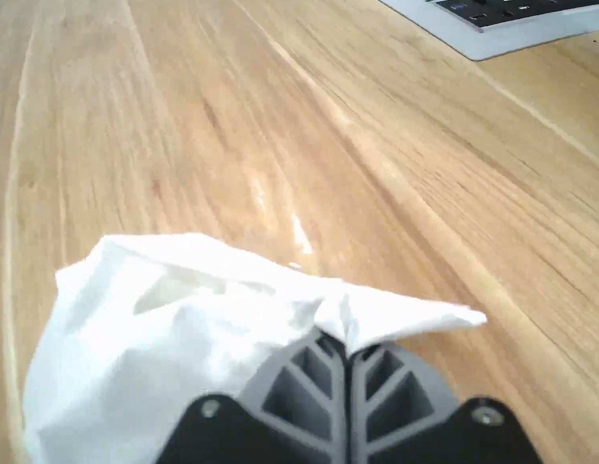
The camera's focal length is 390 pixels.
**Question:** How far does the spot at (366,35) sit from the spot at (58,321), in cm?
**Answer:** 24.2cm.

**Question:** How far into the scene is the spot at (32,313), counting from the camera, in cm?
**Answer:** 14.5cm.

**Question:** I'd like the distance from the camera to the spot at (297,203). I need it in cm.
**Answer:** 16.6cm.

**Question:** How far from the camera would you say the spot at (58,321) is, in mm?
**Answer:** 132mm.

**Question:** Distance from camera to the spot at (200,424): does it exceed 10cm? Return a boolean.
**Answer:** False

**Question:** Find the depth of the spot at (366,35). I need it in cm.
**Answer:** 25.4cm.

